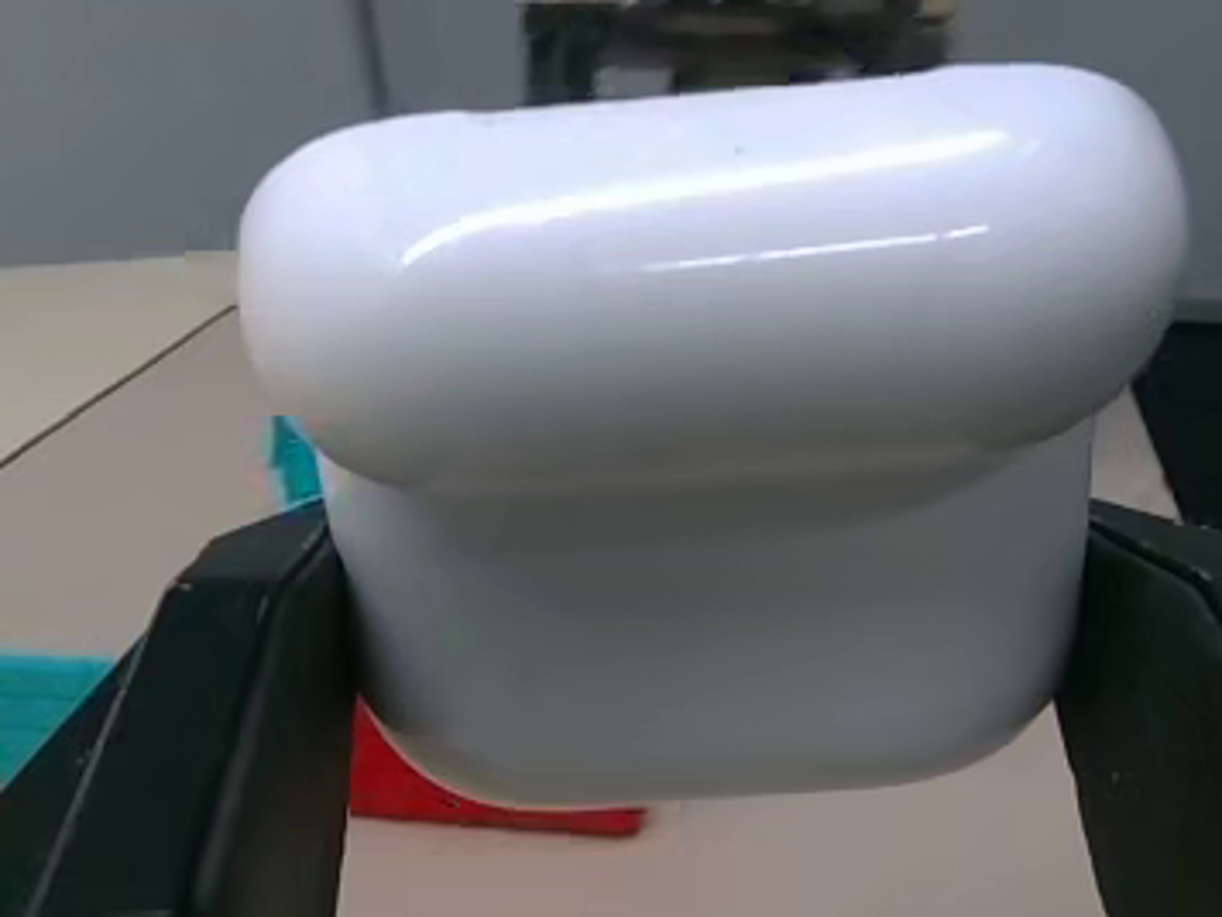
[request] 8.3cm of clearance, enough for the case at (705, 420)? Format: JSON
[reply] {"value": true}
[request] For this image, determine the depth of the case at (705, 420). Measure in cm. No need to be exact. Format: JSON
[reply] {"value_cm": 7}
